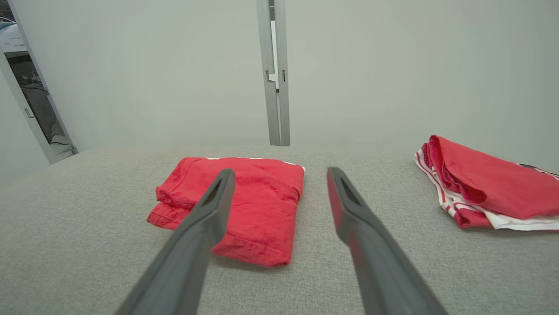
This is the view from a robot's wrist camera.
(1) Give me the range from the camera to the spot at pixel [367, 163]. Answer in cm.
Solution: 43.0 cm.
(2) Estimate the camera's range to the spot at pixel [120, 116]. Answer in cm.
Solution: 95.2 cm.
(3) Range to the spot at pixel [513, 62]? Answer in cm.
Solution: 61.8 cm.
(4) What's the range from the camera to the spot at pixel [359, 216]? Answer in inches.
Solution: 3.2 in.
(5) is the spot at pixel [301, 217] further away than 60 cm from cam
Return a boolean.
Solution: False
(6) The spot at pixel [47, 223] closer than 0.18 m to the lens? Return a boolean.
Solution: False
